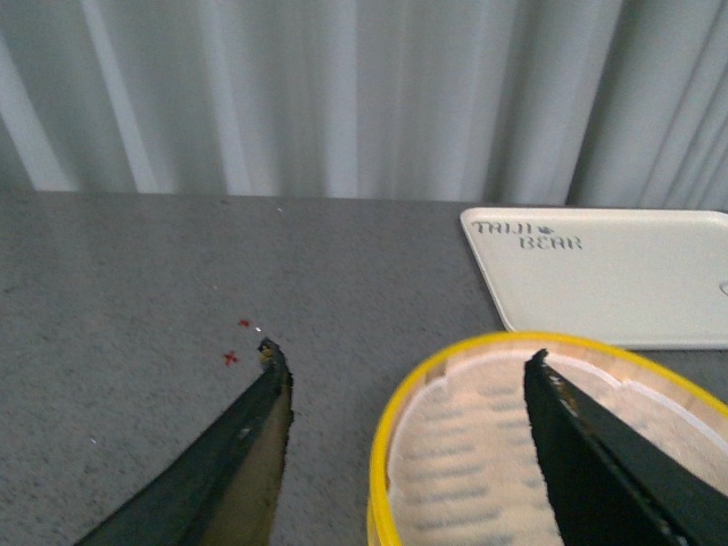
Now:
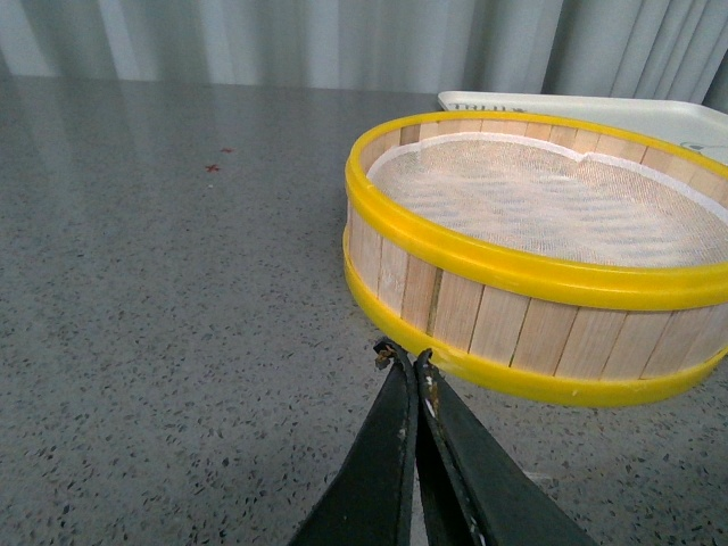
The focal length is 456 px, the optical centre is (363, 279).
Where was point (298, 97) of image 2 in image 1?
[316, 216]
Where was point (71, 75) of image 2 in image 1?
[91, 190]
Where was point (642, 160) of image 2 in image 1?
[687, 406]
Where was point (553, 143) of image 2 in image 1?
[588, 364]
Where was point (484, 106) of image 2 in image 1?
[508, 227]
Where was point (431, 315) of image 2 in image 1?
out of view
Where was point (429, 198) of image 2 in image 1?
[457, 458]
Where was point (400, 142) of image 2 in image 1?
[427, 381]
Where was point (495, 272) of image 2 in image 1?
out of view
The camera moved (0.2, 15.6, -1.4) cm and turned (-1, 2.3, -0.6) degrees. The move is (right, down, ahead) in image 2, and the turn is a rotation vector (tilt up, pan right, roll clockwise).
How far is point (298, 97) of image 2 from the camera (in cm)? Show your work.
Same point in image 1: (316, 216)
Lens distortion: small
Corrected for the turn = (316, 216) rotated by (1, -2.3, 0.6) degrees = (298, 207)
Shift in y = 207 - 97 = 110 px
Pixels from centre = 207 - 279 = -72 px
Depth = (focal length * move down - pixels from centre * move ahead) / shift = (456 * 15.6 - (-72) * (-1.4)) / 110 = (7113.6 - 100.8) / 110 = 7012.8 / 110 = 63.8 cm
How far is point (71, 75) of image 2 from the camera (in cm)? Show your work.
Same point in image 1: (91, 190)
Lens distortion: small
Corrected for the turn = (91, 190) rotated by (1, -2.3, 0.6) degrees = (66, 176)
Shift in y = 176 - 75 = 101 px
Pixels from centre = 176 - 279 = -103 px
Depth = (focal length * move down - pixels from centre * move ahead) / shift = (456 * 15.6 - (-103) * (-1.4)) / 101 = (7113.6 - 144.2) / 101 = 6969.4 / 101 = 69.0 cm
